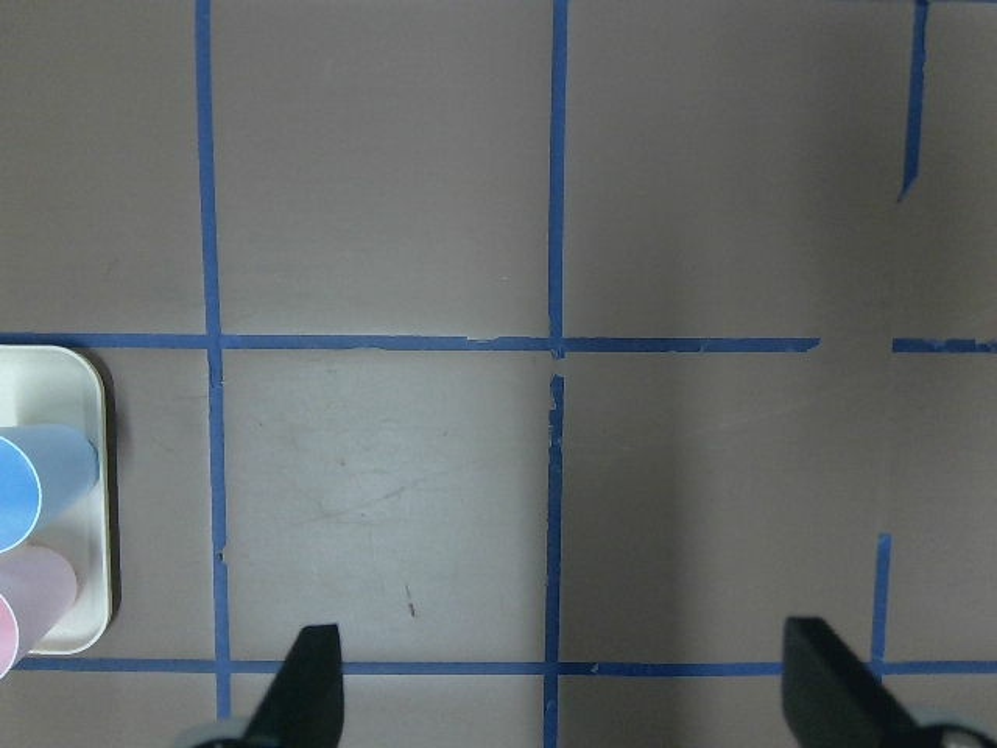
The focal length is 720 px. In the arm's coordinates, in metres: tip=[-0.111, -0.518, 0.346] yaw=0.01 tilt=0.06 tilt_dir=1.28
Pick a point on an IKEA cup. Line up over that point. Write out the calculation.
IKEA cup: at (47, 458)
Going straight down, the gripper lands at: (516, 428)
Error right in the picture ≈ -0.296 m
Error up in the picture ≈ -0.003 m
Picture right, in the arm's axes = (cos(yaw), sin(yaw)) = (cos(0.01), sin(0.01)) = (1.000, 0.010)
Picture up, in the arm's axes = (-sin(yaw), cos(yaw)) = (-0.010, 1.000)
Move = error right * picture right + error up * picture up = -0.296 * (1.000, 0.010) + (-0.003) * (-0.010, 1.000) = (-0.296, -0.006) m
Goal = tip + move = (-0.111, -0.518) + (-0.296, -0.006) = (-0.407, -0.524) m
Length of the move = sqrt((-0.296)^2 + (-0.006)^2) = 0.296 m
Lined up before moving (within 0.02 m)? 0.296 >= 0.02, so no
